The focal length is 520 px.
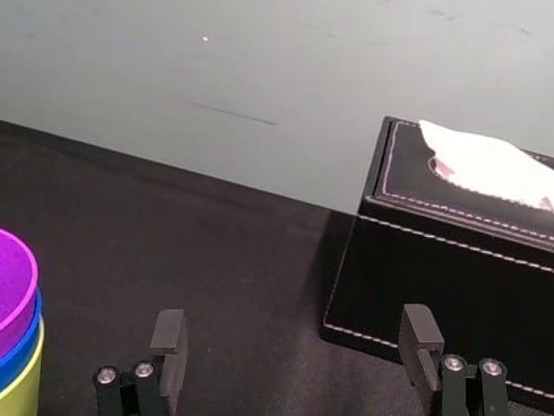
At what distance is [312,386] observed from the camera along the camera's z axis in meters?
0.267

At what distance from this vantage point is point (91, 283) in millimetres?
302

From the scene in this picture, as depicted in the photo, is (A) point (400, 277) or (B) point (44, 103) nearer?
(A) point (400, 277)

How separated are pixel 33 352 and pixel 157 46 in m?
0.578

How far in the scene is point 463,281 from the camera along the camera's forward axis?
0.254 metres

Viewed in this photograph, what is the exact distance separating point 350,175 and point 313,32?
0.613 feet

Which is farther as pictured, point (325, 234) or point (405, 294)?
point (325, 234)

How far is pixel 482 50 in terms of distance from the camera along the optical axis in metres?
0.573

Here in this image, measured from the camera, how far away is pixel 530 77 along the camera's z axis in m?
0.574

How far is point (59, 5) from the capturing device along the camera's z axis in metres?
0.678

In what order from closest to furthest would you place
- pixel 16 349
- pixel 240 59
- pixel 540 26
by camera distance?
1. pixel 16 349
2. pixel 540 26
3. pixel 240 59

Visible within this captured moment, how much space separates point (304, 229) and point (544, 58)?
36.2 centimetres

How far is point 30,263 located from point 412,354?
0.125 metres

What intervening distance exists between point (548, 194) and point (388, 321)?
10.8 centimetres

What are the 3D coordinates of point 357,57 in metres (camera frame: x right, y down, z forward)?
(0.094, -0.177, 0.610)

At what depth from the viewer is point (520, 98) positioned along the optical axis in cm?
58.7

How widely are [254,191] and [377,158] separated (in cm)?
15.5

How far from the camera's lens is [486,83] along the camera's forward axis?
58.9 cm

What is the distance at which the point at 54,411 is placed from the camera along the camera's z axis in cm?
22.9

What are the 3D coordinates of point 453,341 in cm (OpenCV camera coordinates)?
(9.2, 7.0, 27.3)

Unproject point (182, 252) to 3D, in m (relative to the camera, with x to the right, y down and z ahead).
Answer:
(-0.063, 0.029, 0.343)

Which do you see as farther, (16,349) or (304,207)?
(304,207)

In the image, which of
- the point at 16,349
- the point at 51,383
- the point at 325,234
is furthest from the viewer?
the point at 325,234
